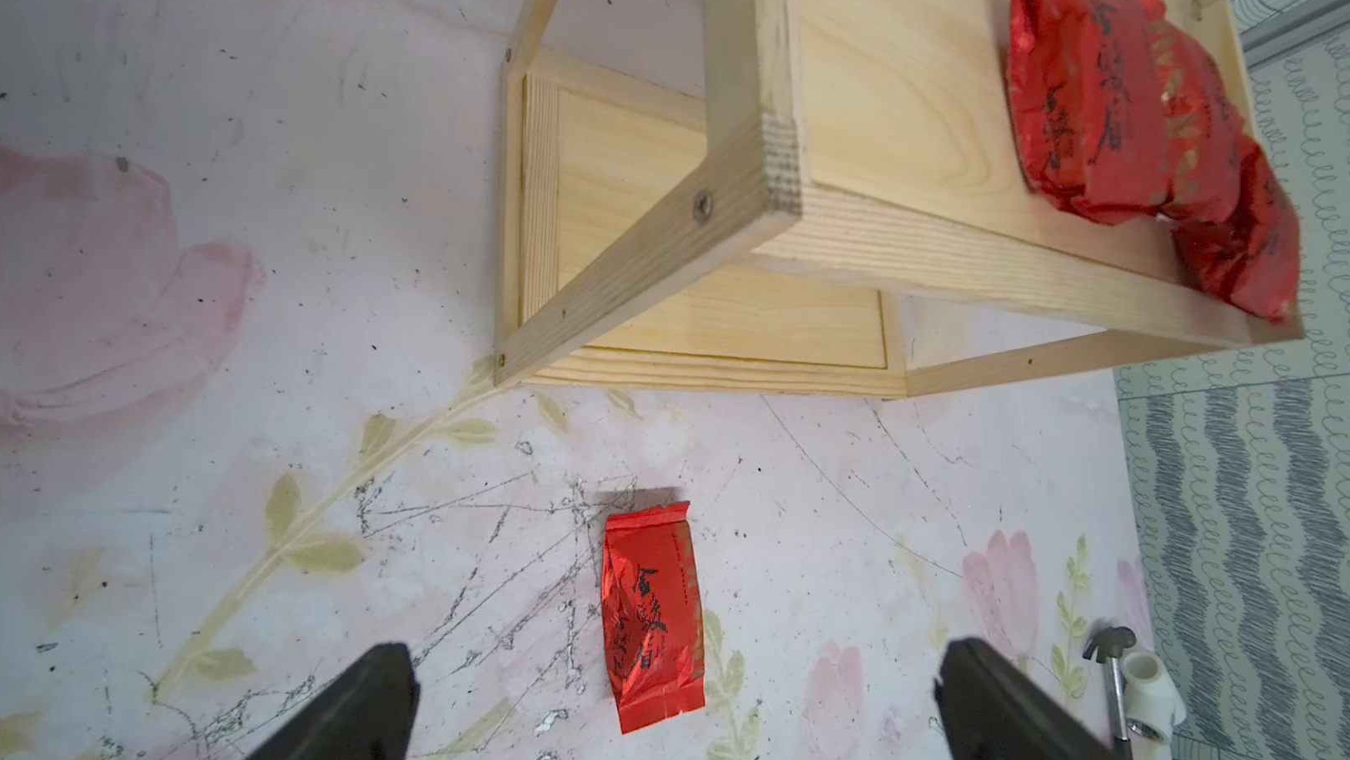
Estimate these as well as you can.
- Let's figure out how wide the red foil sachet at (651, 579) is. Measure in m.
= 0.054
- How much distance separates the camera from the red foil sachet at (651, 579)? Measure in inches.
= 11.9
